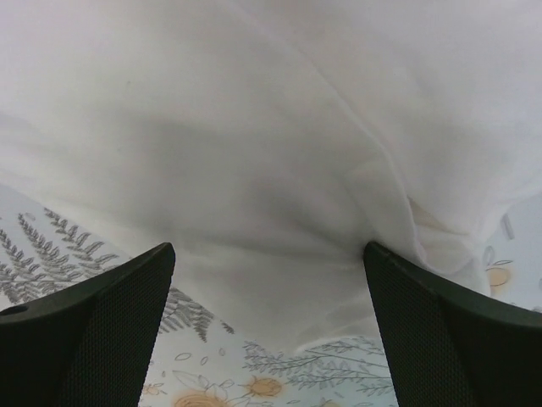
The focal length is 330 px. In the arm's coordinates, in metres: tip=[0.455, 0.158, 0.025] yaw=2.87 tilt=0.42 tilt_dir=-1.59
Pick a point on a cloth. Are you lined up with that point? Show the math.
Cloth: pixel (266, 136)
Going straight down, the gripper lands at: (269, 244)
Error right in the image ≈ -0.002 m
Error up in the image ≈ 0.050 m
Image right, in the arm's axes = (cos(yaw), sin(yaw)) = (cos(2.87), sin(2.87)) = (-0.963, 0.268)
Image up, in the arm's axes = (-sin(yaw), cos(yaw)) = (-0.268, -0.963)
Move = error right × image right + error up × image up = -0.002 × (-0.963, 0.268) + 0.050 × (-0.268, -0.963) = (-0.011, -0.049) m
Target = tip + move = (0.455, 0.158) + (-0.011, -0.049) = (0.444, 0.109) m
Length of the move = √((-0.011)² + (-0.049)²) = 0.050 m
Lined up (within 0.02 m)? 0.050 ≥ 0.02, so no
